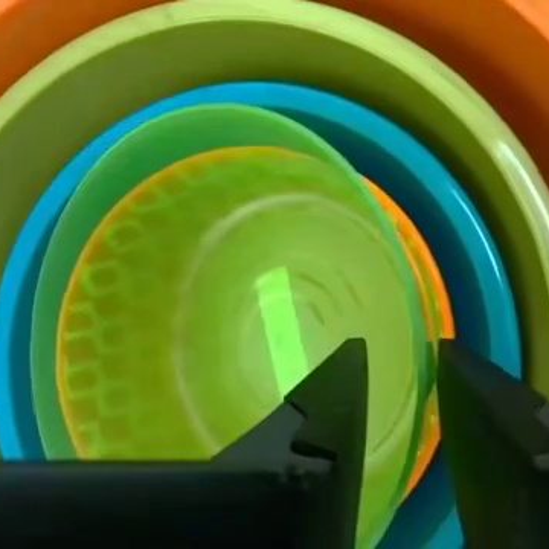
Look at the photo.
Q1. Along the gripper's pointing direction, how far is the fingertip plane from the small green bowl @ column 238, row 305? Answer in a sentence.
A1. The gripper's remaining advance to be level with the small green bowl @ column 238, row 305 is 33 mm.

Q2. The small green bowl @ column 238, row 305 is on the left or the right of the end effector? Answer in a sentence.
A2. To line up with the small green bowl @ column 238, row 305, the gripper must shift left.

